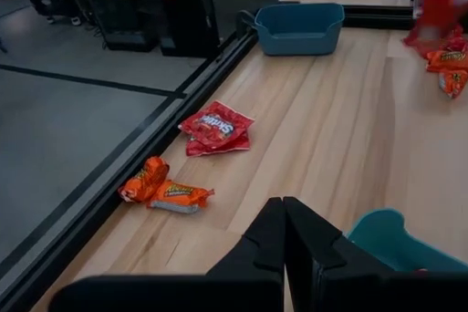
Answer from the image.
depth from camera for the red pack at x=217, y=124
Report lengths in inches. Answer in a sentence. The distance from the camera to the red pack at x=217, y=124 is 15.2 inches.
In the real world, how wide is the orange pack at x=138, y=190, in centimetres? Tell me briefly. In reality, the orange pack at x=138, y=190 is 3.1 centimetres wide.
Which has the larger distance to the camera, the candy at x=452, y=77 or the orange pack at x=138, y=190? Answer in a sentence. Of the two, the candy at x=452, y=77 and the orange pack at x=138, y=190, the farther is the candy.
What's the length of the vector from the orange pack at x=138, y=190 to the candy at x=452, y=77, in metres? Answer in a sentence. The straight-line distance between the orange pack at x=138, y=190 and the candy at x=452, y=77 is 0.443 metres.
